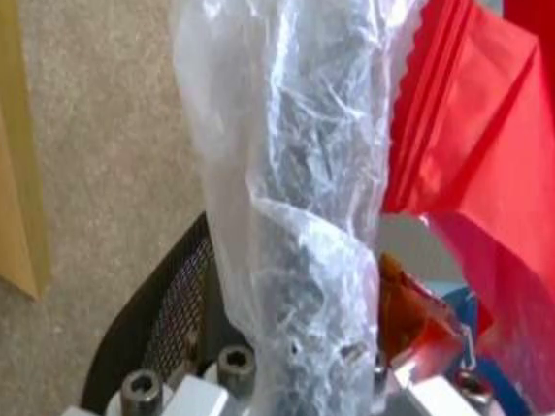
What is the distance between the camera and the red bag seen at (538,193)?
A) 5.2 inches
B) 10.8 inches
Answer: A) 5.2 inches
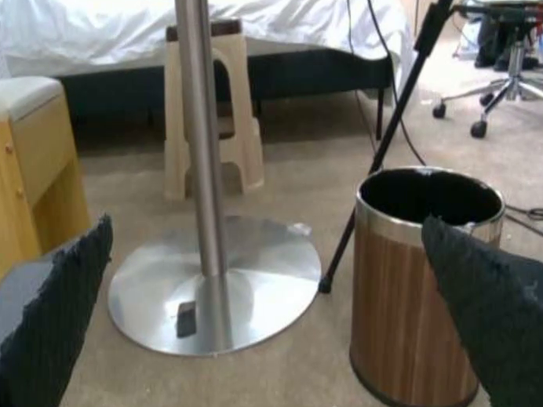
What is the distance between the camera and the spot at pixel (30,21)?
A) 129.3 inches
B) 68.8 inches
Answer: B) 68.8 inches
